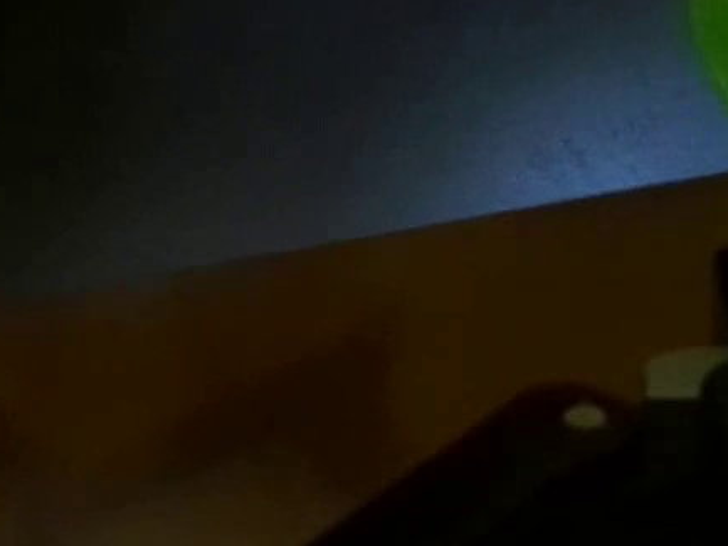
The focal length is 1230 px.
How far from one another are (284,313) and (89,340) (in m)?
0.189

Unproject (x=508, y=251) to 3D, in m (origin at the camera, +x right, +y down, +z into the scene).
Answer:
(0.128, -0.019, 1.094)

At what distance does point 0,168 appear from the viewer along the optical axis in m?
0.454

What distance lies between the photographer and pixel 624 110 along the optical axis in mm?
395

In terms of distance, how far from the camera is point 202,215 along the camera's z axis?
0.477 m

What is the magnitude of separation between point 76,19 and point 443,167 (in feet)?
0.429

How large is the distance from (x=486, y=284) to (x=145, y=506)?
13.45 inches

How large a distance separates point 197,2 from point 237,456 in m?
0.780

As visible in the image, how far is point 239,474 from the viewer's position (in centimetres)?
109.8

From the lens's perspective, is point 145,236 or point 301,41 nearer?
point 301,41

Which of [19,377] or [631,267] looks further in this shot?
[19,377]

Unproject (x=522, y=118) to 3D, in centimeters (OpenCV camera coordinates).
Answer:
(5.2, -5.1, 40.6)

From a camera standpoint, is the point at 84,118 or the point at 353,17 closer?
the point at 353,17

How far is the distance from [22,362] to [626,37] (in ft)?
3.136

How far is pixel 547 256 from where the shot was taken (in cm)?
108.0

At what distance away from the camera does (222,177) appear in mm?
450

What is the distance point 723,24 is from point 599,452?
0.062 metres

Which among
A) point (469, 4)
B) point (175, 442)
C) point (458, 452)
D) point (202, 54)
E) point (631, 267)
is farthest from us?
point (175, 442)

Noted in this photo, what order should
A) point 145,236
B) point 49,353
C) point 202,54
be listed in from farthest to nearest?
point 49,353
point 145,236
point 202,54

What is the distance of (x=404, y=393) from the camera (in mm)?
1074

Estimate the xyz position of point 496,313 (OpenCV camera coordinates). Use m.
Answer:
(0.115, 0.036, 1.075)

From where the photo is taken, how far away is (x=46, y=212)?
48.0 cm

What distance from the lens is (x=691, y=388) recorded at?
0.132 meters
